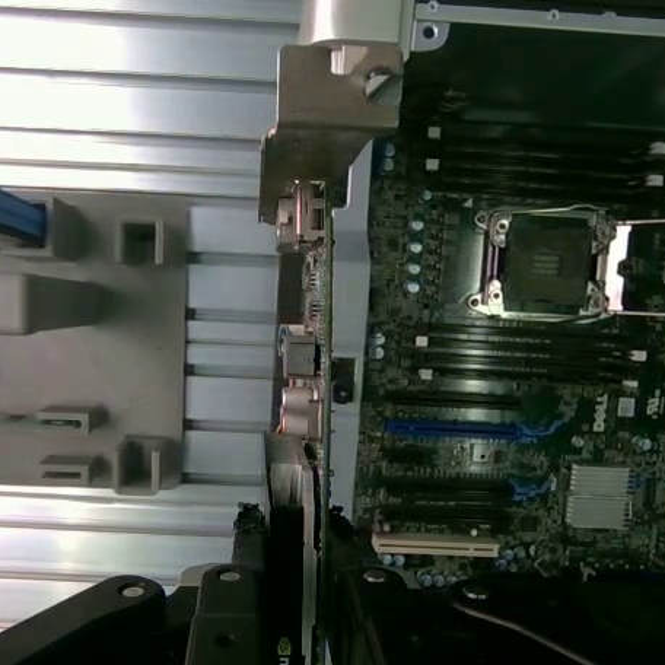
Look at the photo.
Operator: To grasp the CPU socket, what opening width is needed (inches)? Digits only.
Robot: 3.2
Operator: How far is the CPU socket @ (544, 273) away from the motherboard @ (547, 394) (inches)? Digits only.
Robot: 3.3
